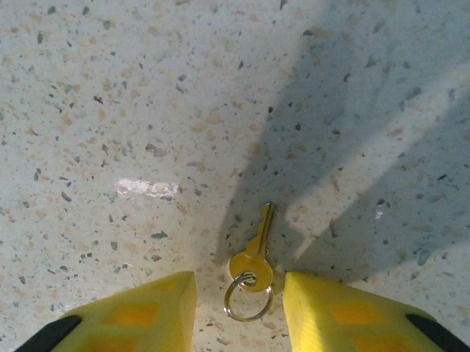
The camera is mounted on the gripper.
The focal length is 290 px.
Should someone behind the camera, looking the same way, grab the white scuff with their right or left hand to avoid reaching across their body? Format: JSON
Answer: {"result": "left"}
If the white scuff and the small metal key @ [256, 246] swapped places, which one would move leftward in the picture, the small metal key @ [256, 246] or the white scuff? Format: JSON
Answer: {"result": "the small metal key"}
